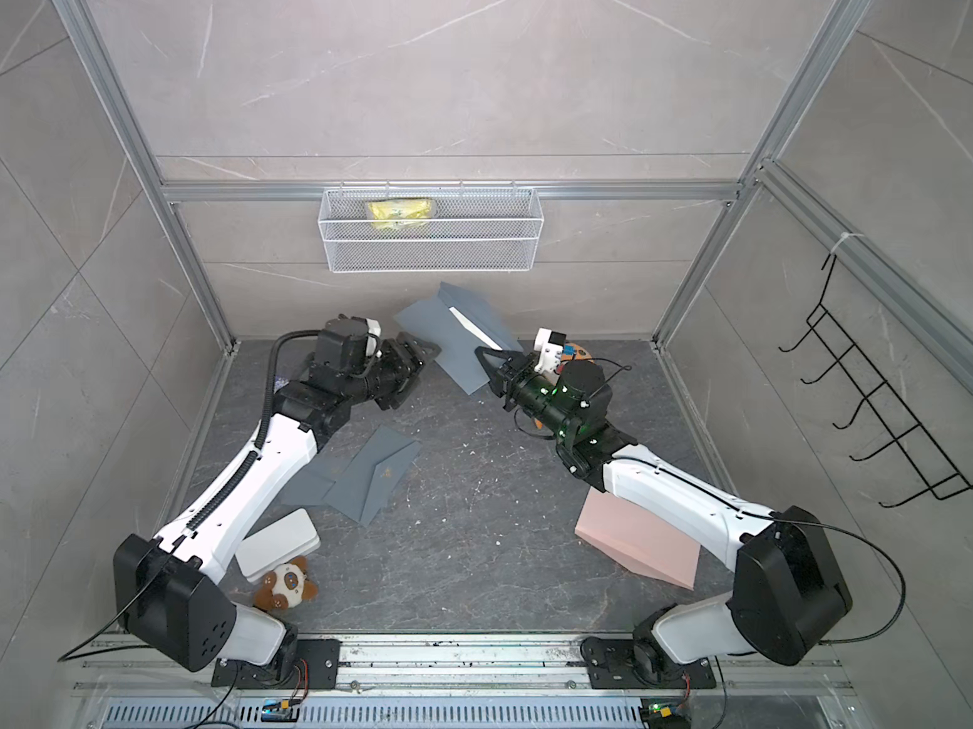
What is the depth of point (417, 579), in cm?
84.4
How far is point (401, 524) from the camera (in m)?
0.911
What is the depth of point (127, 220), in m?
0.855
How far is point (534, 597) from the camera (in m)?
0.823
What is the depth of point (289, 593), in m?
0.799
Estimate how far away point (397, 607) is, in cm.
81.2
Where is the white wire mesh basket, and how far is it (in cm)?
(475, 235), 89.9 cm
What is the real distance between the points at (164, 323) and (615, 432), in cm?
94.8
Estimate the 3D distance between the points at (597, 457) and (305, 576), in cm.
55.8
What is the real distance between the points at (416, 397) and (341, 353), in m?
0.552
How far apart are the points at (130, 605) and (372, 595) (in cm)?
47.5
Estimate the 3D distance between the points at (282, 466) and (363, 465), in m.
0.491
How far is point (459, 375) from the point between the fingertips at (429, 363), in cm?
5.3
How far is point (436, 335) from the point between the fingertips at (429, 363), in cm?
6.1
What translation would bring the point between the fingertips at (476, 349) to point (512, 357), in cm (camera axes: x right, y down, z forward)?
5.3, 1.5, -4.1
